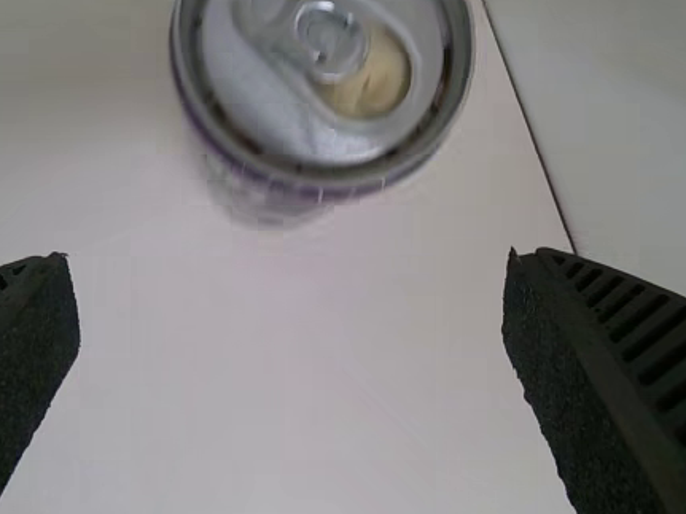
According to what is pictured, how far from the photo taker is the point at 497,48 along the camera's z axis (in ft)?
0.900

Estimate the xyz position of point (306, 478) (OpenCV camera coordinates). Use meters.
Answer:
(-0.015, 0.090, 0.258)

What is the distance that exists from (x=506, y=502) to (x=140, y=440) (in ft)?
0.510

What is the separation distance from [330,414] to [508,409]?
7.8 centimetres

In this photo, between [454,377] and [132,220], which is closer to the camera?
[132,220]

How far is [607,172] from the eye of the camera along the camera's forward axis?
250 millimetres

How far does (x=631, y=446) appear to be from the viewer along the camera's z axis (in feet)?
0.230

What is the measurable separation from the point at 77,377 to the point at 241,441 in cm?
6.9

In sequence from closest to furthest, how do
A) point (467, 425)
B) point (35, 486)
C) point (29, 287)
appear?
point (29, 287)
point (35, 486)
point (467, 425)

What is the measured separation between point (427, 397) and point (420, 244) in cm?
6.5

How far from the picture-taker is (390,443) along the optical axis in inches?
10.40

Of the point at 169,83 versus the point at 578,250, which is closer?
the point at 169,83

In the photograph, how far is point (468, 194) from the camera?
0.271m

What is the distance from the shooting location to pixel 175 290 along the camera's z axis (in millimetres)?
250

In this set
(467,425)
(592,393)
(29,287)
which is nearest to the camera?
(592,393)

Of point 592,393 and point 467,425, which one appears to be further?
point 467,425

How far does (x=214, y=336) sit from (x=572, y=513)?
0.570 ft

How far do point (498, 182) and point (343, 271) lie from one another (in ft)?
0.260

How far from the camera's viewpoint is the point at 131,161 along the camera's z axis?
0.810 ft

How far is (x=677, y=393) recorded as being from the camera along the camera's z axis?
0.256ft

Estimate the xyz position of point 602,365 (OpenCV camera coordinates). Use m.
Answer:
(0.034, 0.014, 0.083)

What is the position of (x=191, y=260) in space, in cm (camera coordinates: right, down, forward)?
(-6.1, 0.1, 25.1)

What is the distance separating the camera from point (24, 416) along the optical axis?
3.79 inches
